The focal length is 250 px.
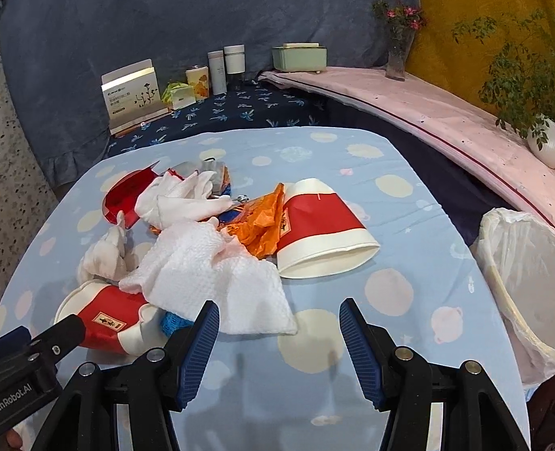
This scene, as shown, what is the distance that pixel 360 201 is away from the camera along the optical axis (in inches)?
11.53

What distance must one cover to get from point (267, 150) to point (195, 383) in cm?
37.2

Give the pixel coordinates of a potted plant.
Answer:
[549,142]

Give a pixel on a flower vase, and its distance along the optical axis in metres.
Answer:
(397,53), 0.852 metres

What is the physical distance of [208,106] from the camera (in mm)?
759

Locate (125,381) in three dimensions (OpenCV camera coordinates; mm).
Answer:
(-52, 52, 61)

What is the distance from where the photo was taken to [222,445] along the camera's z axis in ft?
0.380

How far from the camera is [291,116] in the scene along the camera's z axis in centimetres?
76.0

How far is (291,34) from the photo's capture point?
0.846 meters

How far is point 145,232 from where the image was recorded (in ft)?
0.896

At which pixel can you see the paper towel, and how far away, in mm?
(214, 275), 179 mm

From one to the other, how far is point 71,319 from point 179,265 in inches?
3.66

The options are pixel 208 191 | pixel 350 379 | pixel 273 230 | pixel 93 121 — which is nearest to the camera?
pixel 350 379

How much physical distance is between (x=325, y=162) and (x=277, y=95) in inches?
23.46

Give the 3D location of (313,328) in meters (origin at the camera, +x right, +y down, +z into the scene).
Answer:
(0.028, 0.079, 0.182)

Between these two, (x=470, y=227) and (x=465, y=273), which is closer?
(x=465, y=273)

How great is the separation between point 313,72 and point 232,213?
0.852 m

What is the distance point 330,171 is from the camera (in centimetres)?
34.4

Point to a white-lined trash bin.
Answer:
(541, 287)

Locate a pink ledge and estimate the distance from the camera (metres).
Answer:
(460, 122), 0.490 metres

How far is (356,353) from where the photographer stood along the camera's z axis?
0.288 feet
